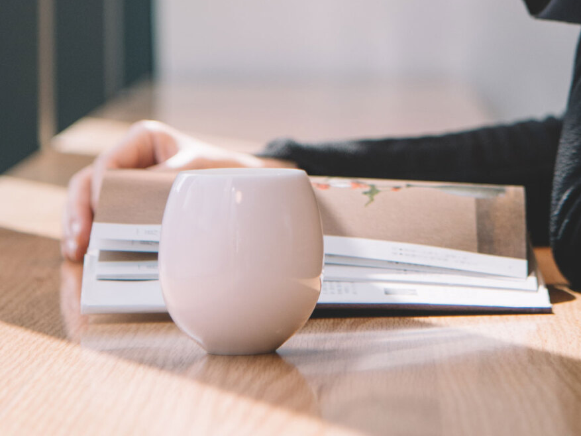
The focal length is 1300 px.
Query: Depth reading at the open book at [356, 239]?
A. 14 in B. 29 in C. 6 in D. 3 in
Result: B. 29 in
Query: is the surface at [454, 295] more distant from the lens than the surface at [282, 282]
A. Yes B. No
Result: A. Yes
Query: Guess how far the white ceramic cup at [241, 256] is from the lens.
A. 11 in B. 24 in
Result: B. 24 in
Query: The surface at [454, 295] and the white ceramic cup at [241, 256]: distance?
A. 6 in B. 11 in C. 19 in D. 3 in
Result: A. 6 in
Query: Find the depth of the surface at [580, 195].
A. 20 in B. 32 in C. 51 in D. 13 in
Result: B. 32 in
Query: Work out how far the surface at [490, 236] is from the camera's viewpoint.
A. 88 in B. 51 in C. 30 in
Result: C. 30 in
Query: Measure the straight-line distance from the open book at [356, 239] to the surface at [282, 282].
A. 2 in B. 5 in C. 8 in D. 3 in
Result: B. 5 in
